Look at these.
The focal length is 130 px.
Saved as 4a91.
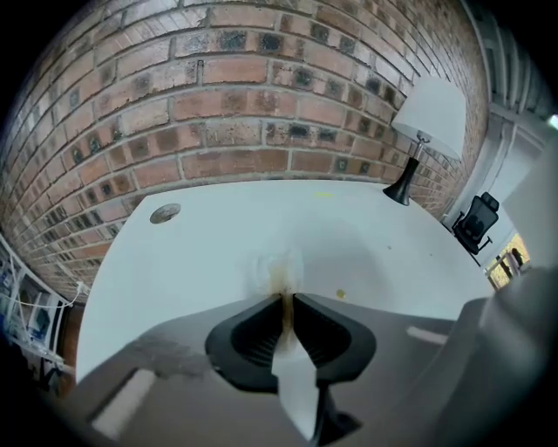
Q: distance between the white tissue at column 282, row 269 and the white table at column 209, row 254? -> 0.085 meters
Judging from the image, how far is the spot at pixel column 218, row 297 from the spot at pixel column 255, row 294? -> 0.036 meters
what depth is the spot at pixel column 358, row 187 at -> 0.348 meters
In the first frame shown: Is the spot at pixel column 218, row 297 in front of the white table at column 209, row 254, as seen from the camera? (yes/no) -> yes
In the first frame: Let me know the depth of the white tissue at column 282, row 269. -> 0.137 meters
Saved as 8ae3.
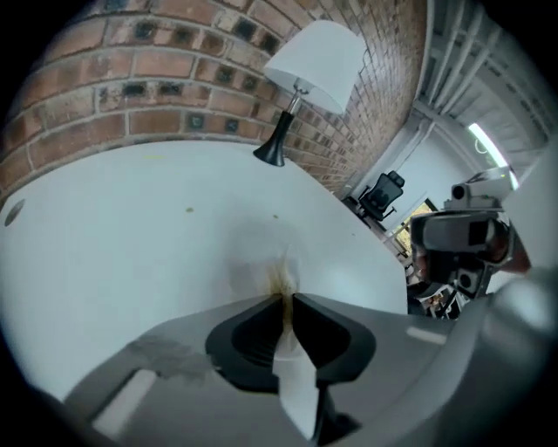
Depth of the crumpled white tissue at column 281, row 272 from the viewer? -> 0.128 meters
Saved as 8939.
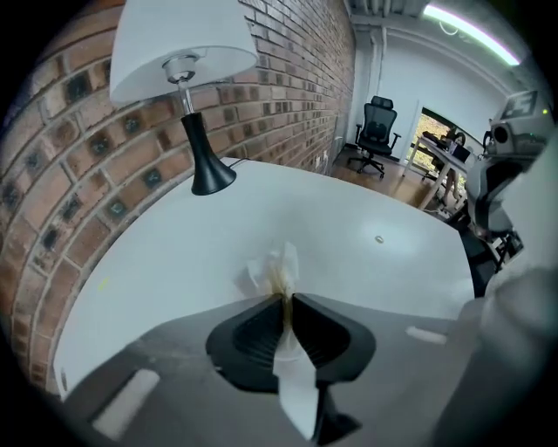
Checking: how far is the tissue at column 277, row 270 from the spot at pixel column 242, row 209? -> 0.106 meters
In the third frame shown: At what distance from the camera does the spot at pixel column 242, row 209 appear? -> 0.189 meters
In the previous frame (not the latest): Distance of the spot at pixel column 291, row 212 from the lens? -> 0.220 meters
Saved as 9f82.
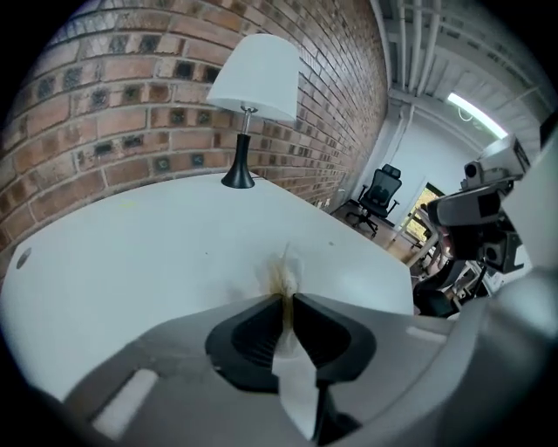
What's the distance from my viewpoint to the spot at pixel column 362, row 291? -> 0.171 meters
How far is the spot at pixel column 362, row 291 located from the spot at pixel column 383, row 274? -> 0.082 meters
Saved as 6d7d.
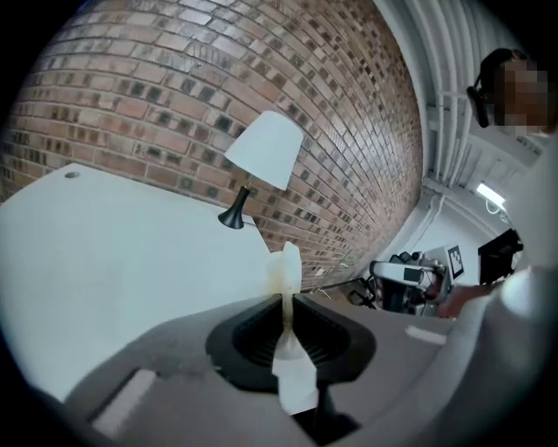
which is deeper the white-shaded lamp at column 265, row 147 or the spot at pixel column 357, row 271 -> the spot at pixel column 357, row 271
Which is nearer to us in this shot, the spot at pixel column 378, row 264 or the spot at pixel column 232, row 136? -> the spot at pixel column 378, row 264
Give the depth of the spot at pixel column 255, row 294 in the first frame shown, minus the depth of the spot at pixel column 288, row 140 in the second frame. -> -0.360 meters
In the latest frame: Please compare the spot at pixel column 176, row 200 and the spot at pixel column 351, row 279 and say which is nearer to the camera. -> the spot at pixel column 176, row 200
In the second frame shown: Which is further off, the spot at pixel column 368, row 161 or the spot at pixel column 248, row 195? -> the spot at pixel column 368, row 161
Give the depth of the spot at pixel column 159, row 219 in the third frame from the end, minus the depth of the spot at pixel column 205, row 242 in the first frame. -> 0.034 meters
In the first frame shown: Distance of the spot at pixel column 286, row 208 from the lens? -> 0.223 meters
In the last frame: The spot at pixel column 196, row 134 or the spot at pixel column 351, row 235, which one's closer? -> the spot at pixel column 196, row 134
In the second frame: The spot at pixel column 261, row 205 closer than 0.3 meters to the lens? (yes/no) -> yes
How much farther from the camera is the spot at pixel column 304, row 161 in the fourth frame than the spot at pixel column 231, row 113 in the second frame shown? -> 0.475 meters
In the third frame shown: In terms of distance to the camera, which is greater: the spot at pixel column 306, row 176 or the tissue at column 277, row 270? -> the spot at pixel column 306, row 176
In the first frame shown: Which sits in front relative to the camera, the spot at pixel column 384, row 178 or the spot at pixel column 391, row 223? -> the spot at pixel column 391, row 223
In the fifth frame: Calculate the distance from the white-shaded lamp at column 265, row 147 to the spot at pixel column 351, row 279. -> 2.755 meters
